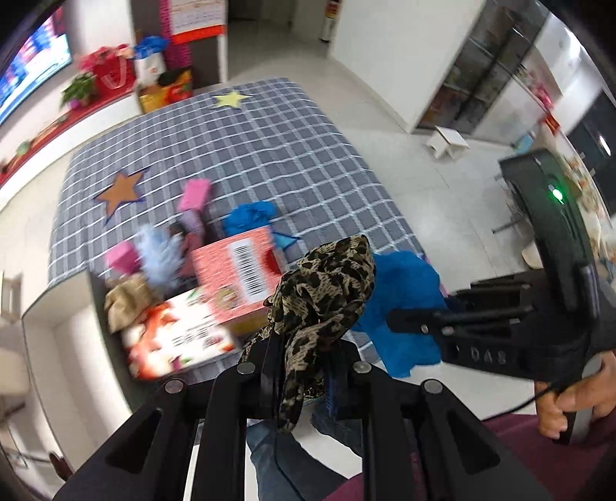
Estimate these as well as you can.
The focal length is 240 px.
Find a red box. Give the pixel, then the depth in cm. (x=238, y=274), 20.9 cm
